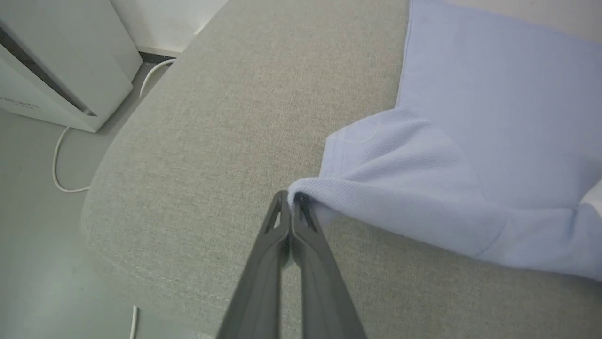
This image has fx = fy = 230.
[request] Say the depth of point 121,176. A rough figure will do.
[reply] The camera is 200 millimetres from point 121,176.
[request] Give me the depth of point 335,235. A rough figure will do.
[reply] Close to 175 millimetres.
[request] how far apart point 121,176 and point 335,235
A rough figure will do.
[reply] The distance is about 191 millimetres.
